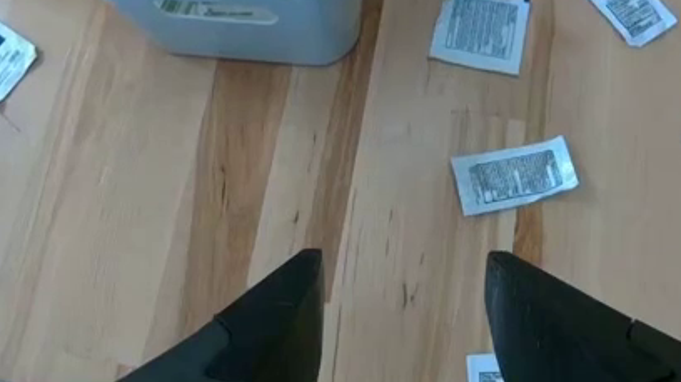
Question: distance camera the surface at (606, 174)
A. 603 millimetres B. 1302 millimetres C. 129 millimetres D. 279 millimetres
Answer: D

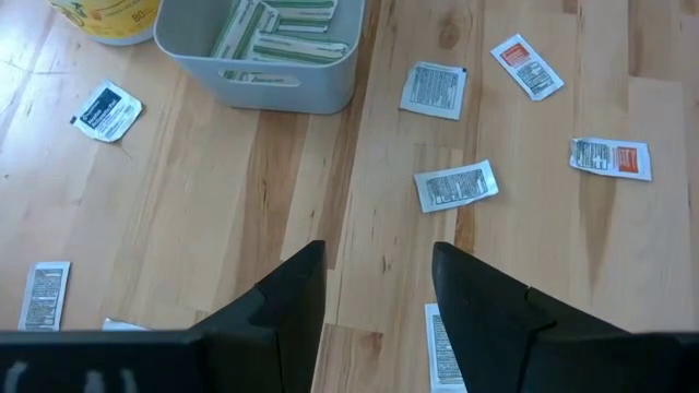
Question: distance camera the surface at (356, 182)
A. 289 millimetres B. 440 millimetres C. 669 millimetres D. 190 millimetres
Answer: A

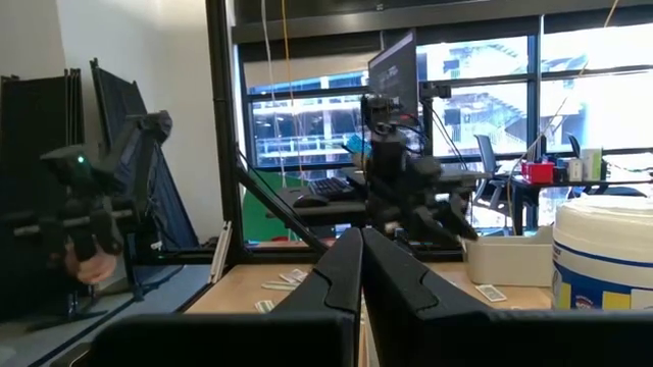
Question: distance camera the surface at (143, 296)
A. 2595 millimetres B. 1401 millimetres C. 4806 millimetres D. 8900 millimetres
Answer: A

